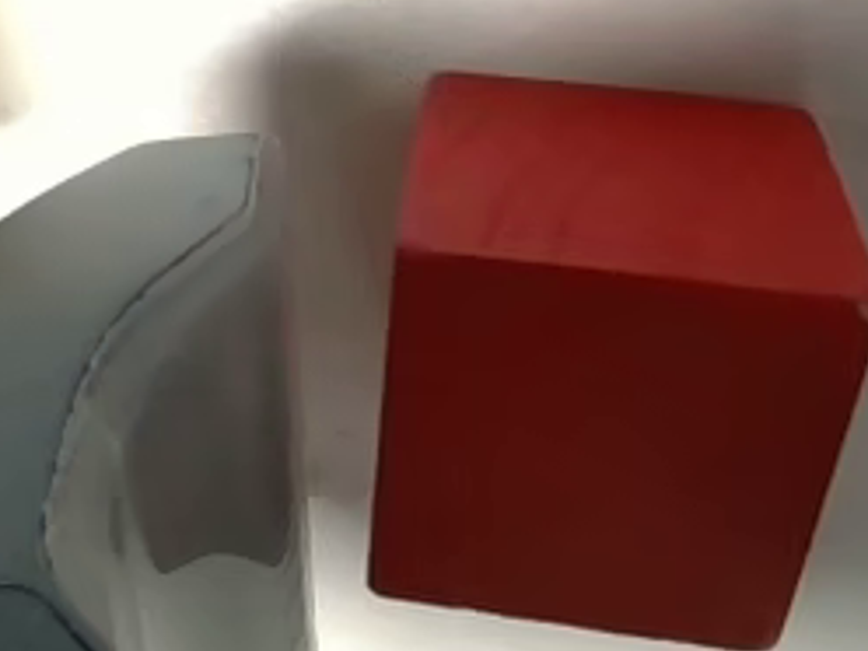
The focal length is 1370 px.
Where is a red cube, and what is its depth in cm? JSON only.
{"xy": [631, 341], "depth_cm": 11.3}
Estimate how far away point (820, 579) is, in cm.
17.3
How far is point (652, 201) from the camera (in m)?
0.122
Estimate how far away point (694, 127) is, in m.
0.138
